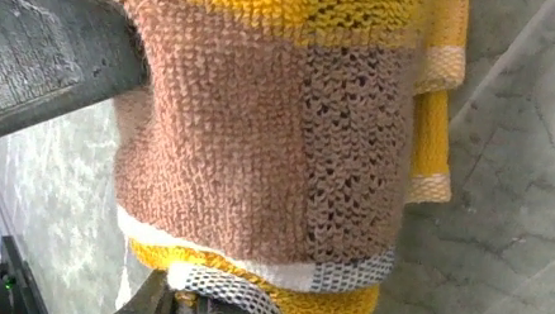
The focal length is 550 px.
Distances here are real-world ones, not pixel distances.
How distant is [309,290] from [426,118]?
4.3 centimetres

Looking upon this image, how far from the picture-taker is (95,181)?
327 mm

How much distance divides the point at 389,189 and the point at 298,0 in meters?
0.04

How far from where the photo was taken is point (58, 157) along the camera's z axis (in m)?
0.40

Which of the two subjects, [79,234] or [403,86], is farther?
[79,234]

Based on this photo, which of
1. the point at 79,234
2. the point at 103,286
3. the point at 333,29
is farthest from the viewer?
the point at 79,234

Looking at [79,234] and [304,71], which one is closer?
[304,71]

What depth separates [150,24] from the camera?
0.301ft

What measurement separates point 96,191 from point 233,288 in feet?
0.79

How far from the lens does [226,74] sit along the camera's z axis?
0.307ft

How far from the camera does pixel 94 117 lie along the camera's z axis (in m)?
0.33

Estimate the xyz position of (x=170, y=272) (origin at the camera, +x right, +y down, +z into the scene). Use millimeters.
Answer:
(-23, 24, 112)

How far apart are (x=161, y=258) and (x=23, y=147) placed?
0.46 metres

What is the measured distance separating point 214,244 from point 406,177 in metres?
0.04

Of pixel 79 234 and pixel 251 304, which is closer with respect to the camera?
pixel 251 304

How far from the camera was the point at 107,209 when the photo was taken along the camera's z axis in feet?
1.02

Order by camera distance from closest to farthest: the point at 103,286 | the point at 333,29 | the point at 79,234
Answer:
the point at 333,29
the point at 103,286
the point at 79,234

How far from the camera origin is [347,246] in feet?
0.34

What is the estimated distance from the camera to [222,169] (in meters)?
0.10

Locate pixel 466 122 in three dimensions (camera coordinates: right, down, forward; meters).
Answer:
(0.039, -0.007, 0.121)

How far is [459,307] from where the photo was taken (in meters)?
0.12

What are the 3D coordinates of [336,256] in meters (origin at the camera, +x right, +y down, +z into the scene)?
(0.011, 0.019, 0.105)

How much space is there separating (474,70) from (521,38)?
11 millimetres
